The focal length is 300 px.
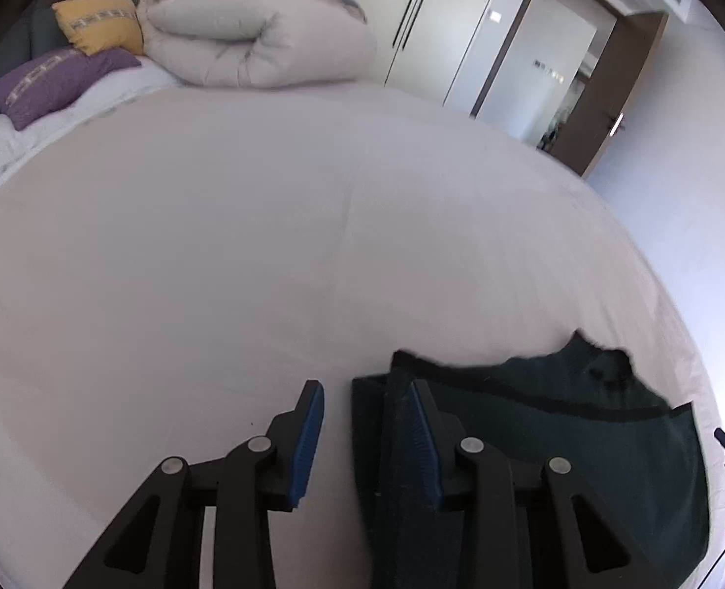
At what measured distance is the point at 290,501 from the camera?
5.7 centimetres

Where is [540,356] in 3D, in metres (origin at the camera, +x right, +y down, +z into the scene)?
(0.137, 0.046, 0.199)

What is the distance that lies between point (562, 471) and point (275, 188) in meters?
0.293

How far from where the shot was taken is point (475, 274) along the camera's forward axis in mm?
261

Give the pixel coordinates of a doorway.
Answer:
(563, 67)

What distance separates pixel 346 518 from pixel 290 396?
0.228ft

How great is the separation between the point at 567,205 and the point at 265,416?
708 millimetres

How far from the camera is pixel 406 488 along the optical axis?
120 mm

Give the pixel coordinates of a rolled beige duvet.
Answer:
(257,33)

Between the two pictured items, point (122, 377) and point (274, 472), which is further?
point (122, 377)

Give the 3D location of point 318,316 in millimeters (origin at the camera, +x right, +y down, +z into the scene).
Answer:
(-27, 14, 186)

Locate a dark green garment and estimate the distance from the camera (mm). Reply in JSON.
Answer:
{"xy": [538, 441], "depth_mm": 146}

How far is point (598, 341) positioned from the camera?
25.3cm

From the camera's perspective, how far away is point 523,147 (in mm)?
879

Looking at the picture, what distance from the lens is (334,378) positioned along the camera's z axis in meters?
0.162

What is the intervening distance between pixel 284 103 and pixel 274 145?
0.240 m

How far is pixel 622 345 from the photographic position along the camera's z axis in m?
0.264

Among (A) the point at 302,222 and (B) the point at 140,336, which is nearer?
(B) the point at 140,336

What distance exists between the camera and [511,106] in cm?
218.6

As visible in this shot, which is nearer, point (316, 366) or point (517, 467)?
point (517, 467)

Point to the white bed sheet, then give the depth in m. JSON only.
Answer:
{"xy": [267, 264], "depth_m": 0.203}
